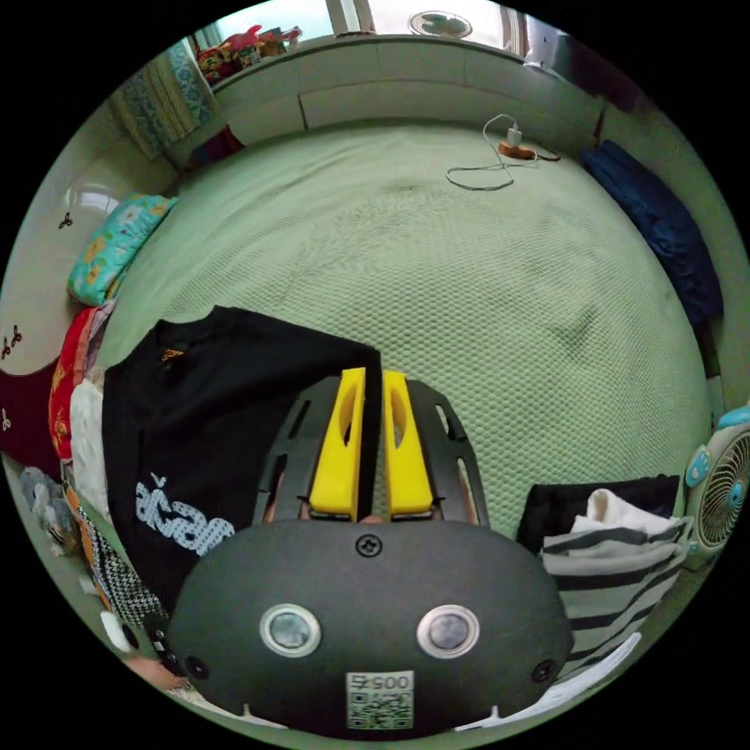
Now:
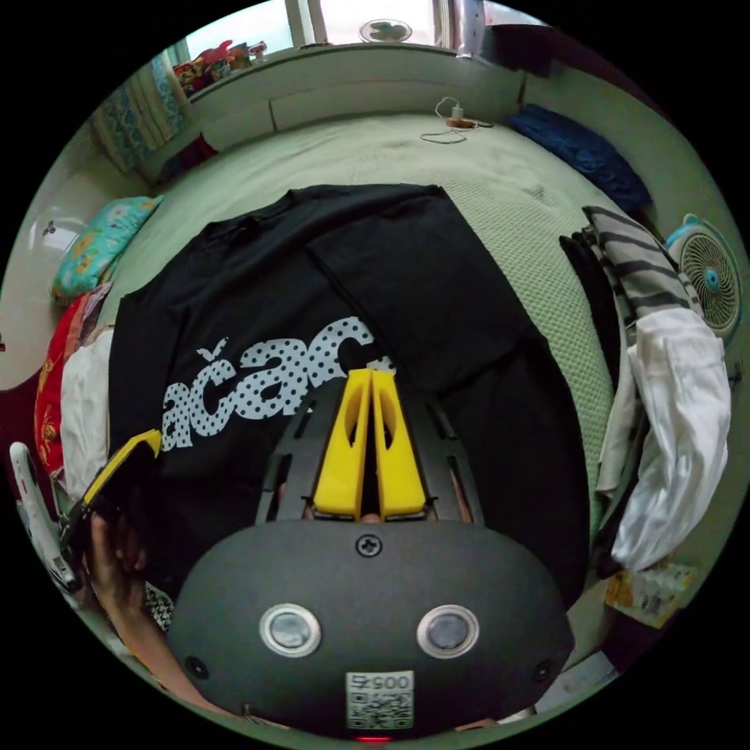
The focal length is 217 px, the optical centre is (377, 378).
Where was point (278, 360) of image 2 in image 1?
[191, 522]
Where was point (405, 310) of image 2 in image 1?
hidden
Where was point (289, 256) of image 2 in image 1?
[196, 429]
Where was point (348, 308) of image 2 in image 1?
[226, 516]
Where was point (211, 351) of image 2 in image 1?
[158, 482]
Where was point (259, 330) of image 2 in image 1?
[180, 492]
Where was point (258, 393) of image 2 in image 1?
[183, 533]
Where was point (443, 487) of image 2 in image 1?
on the gripper
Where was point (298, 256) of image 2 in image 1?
[201, 434]
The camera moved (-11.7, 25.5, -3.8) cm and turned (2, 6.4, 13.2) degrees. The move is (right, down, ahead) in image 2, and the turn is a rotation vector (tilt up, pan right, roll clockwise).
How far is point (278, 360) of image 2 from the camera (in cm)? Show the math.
Same point in image 1: (191, 522)
Lens distortion: too large to triangulate
Depth ≈ 18.3 cm
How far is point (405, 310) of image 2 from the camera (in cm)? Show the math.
Same point in image 1: hidden, so can't triangulate
Depth ≈ 18.2 cm
